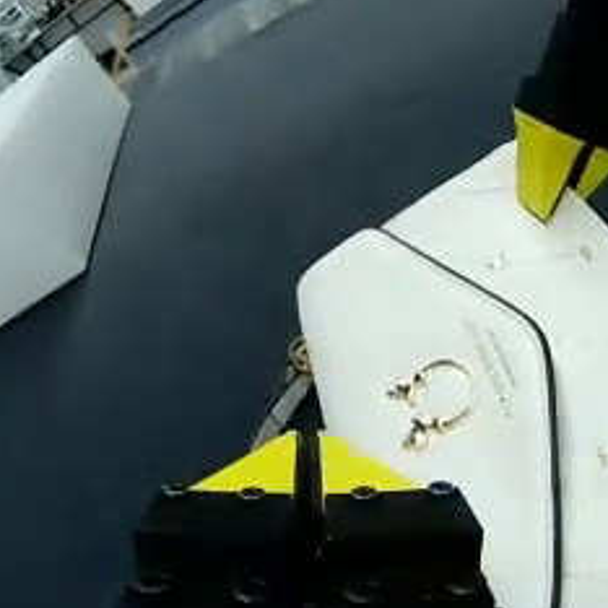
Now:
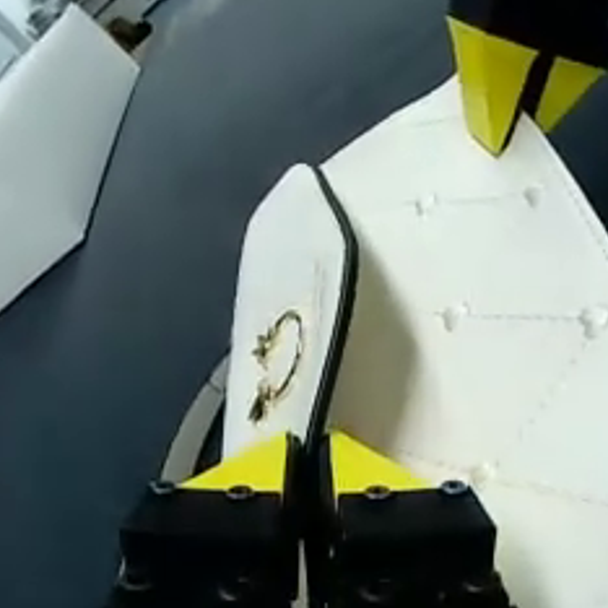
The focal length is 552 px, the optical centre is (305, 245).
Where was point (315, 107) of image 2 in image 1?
[333, 161]
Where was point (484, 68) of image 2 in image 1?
[544, 153]
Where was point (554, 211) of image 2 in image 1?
[592, 262]
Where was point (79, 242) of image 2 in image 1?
[80, 272]
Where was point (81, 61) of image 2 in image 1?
[84, 89]
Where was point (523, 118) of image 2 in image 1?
[568, 192]
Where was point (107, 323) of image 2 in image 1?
[120, 351]
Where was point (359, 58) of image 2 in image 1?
[373, 117]
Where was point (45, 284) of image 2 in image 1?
[39, 310]
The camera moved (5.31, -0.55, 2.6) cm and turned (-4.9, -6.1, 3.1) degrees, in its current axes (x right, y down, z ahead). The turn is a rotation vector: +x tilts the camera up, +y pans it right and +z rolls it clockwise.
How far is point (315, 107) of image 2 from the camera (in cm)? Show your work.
Same point in image 1: (333, 161)
Lens distortion: small
Without the rotation = (333, 161) rotated by (4.9, 6.1, -3.1) degrees = (387, 108)
Disparity in x = 387 - 315 = 72 px
Pixels from centre = 387 - 305 = 82 px
Depth = (focal length * move right - pixels from centre * move ahead) / disparity = (552 * 5.31 - 82 * 2.6) / 72 = (2931.12 - 213.2) / 72 = 2717.92 / 72 = 37.7 cm
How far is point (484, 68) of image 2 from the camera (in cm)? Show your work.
Same point in image 1: (544, 153)
Lens distortion: too large to triangulate
Depth by eye: about 15.8 cm
